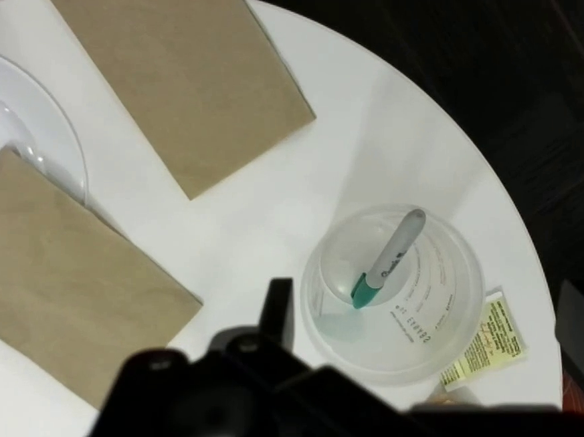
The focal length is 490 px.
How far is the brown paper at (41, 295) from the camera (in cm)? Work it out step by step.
Physical span ≈ 10.4 cm
Opposite edges: (5, 341), (100, 221)
Apparent span = √((100 − 5)² + (341 − 221)²) = 153 px
Distance = focal length × physical span / apparent span = 490 × 10.4 / 153 = 33.3 cm
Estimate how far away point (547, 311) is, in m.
0.36
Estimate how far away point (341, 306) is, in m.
0.34
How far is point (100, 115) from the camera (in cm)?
32.1
